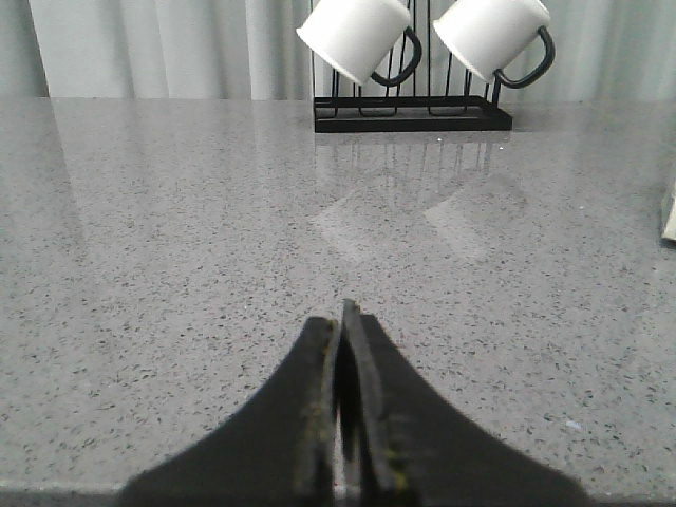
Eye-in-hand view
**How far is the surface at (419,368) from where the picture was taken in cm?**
Approximately 23.1 cm.

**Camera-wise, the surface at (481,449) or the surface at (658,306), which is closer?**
The surface at (481,449).

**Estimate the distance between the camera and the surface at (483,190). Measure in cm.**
Approximately 42.9 cm.

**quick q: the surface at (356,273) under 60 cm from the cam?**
Yep.

